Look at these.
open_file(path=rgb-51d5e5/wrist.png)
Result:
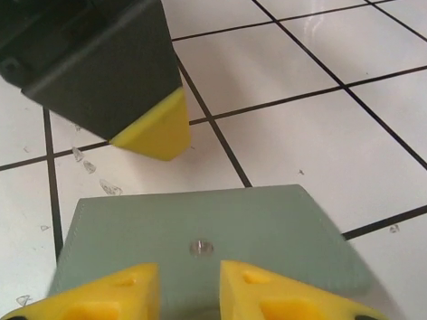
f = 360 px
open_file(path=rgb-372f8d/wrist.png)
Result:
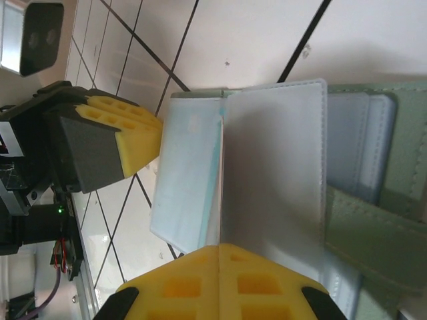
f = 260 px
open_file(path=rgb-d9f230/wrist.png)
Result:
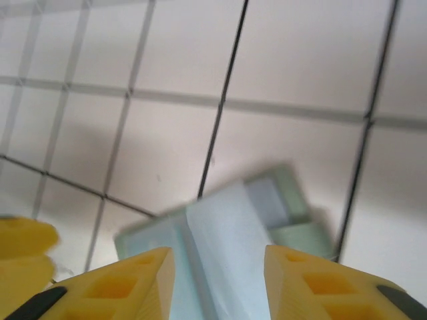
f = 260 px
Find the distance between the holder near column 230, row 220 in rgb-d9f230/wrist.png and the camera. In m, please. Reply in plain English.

Approximately 0.188 metres.

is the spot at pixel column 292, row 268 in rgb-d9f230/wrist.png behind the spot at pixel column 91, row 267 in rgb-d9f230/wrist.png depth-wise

no

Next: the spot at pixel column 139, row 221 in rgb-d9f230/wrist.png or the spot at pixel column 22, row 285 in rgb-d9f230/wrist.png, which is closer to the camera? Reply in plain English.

Going with the spot at pixel column 22, row 285 in rgb-d9f230/wrist.png.

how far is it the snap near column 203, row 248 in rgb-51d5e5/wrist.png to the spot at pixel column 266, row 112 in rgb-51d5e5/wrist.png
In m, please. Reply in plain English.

Close to 0.124 metres.

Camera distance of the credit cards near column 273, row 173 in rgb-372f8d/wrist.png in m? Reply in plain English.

I'd estimate 0.110 metres.

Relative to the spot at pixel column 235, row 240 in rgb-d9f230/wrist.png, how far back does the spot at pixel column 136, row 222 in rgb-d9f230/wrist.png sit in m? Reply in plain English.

by 0.043 metres

